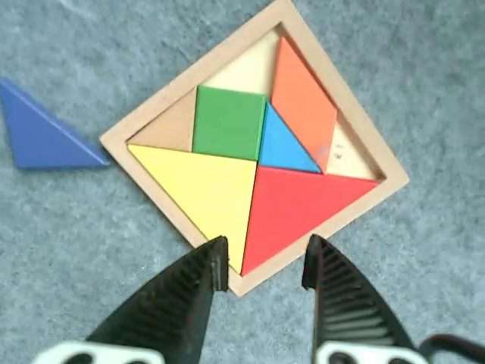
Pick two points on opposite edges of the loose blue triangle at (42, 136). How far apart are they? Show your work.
True size: about 3.3 cm
Opposite edges: (18, 168), (56, 119)
Size in pixels = sqrt((56 - 18)^2 + (168 - 119)^2) = 62 px
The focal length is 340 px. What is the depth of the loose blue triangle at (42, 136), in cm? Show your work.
Depth = focal length * true size / size in pixels = 340 * 3.3 / 62 = 18.1 cm
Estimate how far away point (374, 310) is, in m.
0.09
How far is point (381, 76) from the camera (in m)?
0.18
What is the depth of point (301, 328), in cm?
21.9
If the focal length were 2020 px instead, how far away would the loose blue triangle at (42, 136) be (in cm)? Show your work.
Depth = focal length * true size / size in pixels = 2020 * 3.3 / 62 = 107.5 cm
